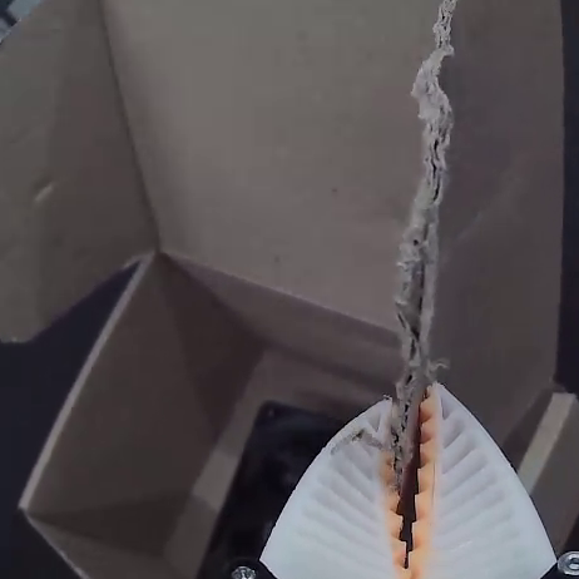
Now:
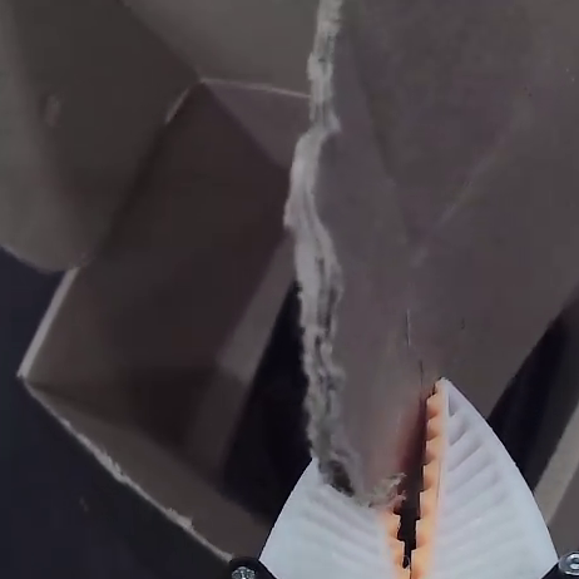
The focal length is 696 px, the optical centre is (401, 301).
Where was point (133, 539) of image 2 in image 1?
out of view
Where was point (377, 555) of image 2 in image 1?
moved
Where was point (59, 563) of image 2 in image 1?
out of view
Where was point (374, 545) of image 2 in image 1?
moved
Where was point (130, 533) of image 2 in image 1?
out of view
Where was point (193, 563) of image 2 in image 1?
out of view
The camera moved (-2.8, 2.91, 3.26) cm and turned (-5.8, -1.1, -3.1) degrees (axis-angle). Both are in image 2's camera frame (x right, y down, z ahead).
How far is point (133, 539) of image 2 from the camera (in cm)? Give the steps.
In image 1: out of view, so can't triangulate
Estimated depth ~ 27.1 cm
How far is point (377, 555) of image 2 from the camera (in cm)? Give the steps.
In image 1: it moved, so can't triangulate
Estimated depth ~ 10.6 cm
